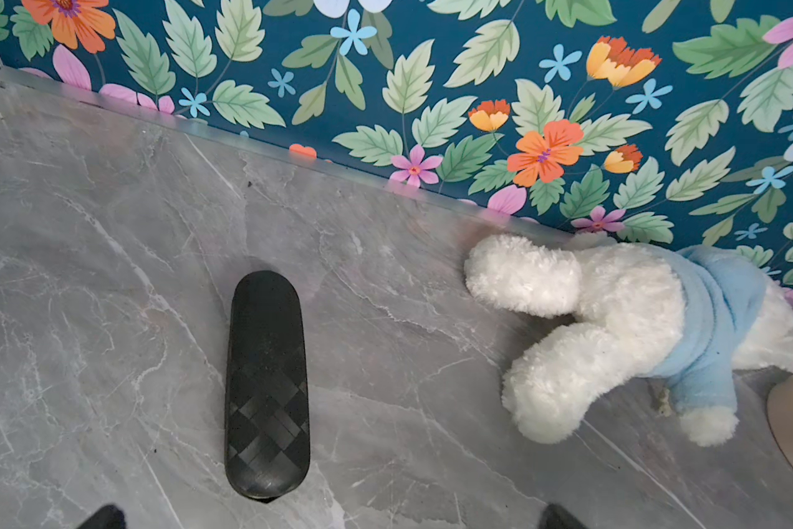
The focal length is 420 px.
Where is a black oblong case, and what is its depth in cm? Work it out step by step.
Pixel: (265, 365)
Edges: (267, 271), (267, 500)
Apparent size = 500 - 271 = 229 px
Actual size ≈ 16.4 cm
Depth = focal length * actual size / apparent size = 420 * 16.4 / 229 = 30.1 cm
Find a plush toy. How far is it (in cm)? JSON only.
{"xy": [684, 315], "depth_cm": 35.1}
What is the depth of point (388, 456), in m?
0.340
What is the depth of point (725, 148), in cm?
41.8
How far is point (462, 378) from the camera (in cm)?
38.9
